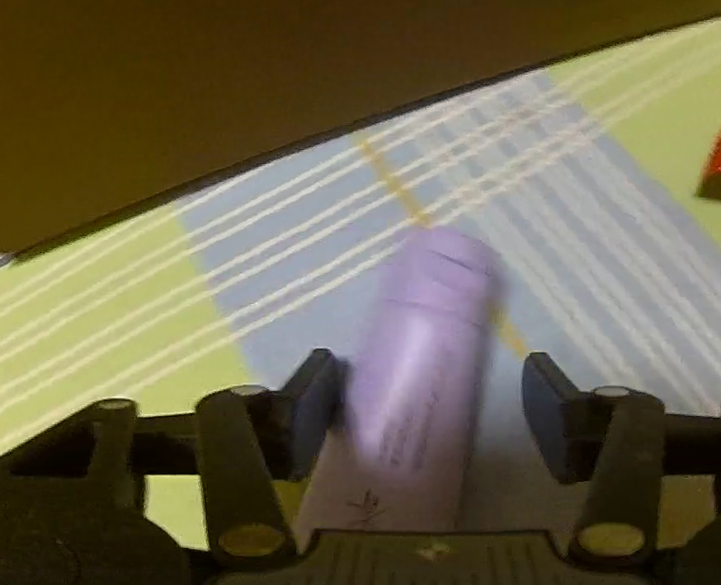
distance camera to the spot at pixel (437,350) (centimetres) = 14
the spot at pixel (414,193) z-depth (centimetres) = 20
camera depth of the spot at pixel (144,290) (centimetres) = 20
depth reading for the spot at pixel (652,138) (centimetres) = 20
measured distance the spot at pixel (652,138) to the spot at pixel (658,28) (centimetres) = 6
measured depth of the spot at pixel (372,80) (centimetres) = 19
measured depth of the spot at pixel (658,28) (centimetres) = 22
